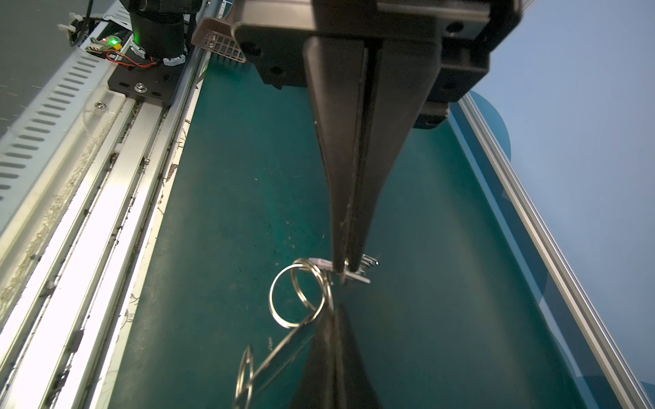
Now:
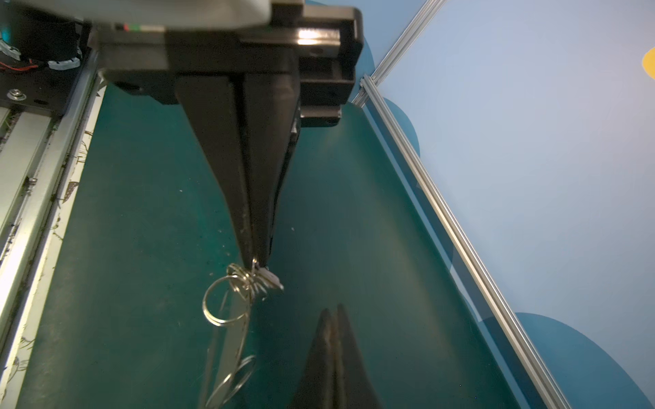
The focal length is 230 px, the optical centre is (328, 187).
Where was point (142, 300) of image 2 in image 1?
[219, 278]
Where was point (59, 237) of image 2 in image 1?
[161, 212]
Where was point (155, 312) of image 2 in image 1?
[228, 292]
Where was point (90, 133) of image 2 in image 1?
[189, 121]
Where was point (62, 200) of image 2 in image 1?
[166, 180]
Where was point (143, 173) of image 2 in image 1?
[226, 160]
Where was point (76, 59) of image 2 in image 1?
[182, 56]
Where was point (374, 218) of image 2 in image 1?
[445, 228]
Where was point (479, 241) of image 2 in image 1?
[587, 275]
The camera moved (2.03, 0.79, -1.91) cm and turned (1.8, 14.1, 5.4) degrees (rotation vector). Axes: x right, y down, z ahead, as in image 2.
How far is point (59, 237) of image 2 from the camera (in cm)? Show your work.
In image 1: (161, 212)
Lens distortion: small
With the camera's turn undone = (161, 212) rotated by (-1.8, -14.1, -5.4) degrees = (56, 250)
Parallax in y = 250 - 237 = 13 px
Pixels from centre = 250 - 187 = 63 px
Depth = (focal length * move down - pixels from centre * move ahead) / parallax = (230 * 0.79 - 63 * (-1.91)) / 13 = (181.7 - (-120.33)) / 13 = 302.03 / 13 = 23.2 cm
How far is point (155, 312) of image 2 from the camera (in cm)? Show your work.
In image 1: (228, 292)
Lens distortion: small, but non-square pixels can throw off triangulation
Estimated depth: about 23.1 cm
